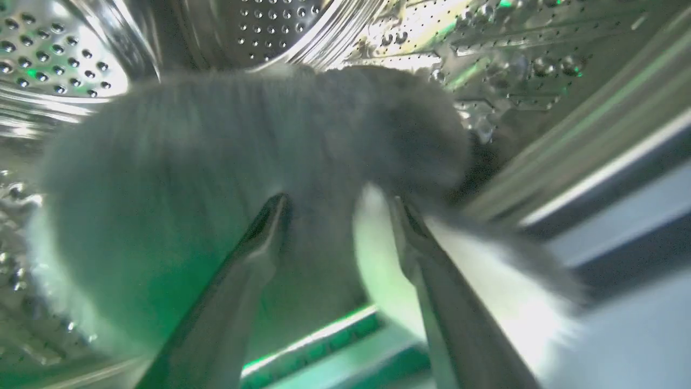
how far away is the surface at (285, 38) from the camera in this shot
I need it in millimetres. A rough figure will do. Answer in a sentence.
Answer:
The distance from the camera to the surface at (285, 38) is 319 millimeters.
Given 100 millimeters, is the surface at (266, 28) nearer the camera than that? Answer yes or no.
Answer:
no
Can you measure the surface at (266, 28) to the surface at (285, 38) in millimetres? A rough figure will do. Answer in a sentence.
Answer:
The 3D distance between the surface at (266, 28) and the surface at (285, 38) comes to 24 millimeters.
